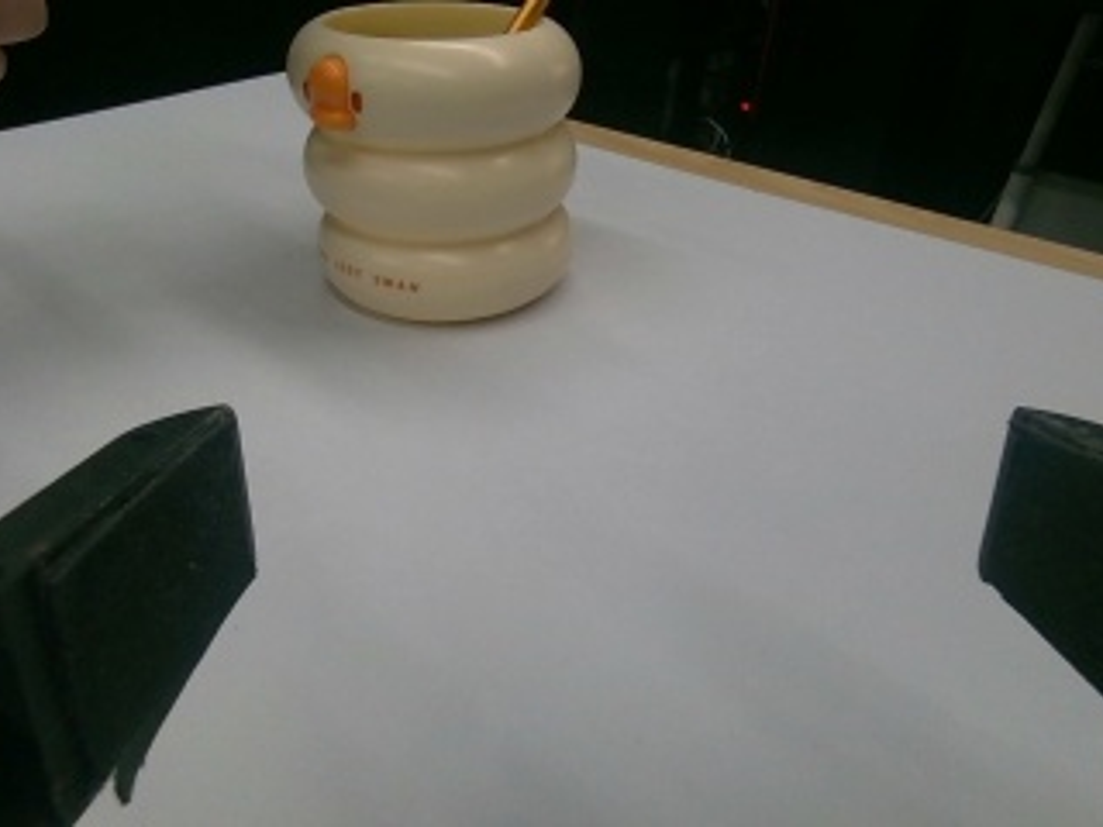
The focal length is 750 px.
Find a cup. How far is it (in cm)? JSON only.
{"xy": [436, 94], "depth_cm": 23.0}
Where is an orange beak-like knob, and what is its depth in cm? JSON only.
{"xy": [332, 98], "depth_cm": 23.3}
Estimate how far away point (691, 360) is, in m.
0.273
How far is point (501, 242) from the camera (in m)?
0.271
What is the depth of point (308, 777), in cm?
14.6
